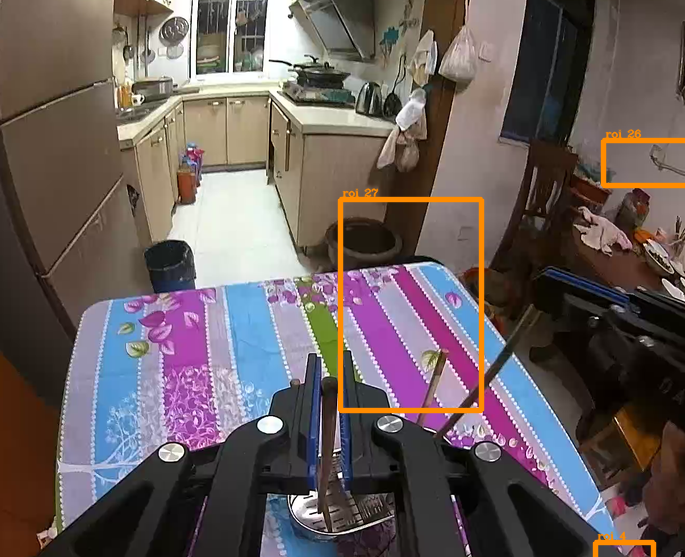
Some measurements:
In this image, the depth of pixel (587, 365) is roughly 121 centimeters.
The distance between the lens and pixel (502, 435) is 41 centimeters.
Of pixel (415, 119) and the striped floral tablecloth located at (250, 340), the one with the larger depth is pixel (415, 119).
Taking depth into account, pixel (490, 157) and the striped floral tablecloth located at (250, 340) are 151 centimeters apart.
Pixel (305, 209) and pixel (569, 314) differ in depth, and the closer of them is pixel (569, 314).
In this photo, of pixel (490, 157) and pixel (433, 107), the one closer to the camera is pixel (433, 107).
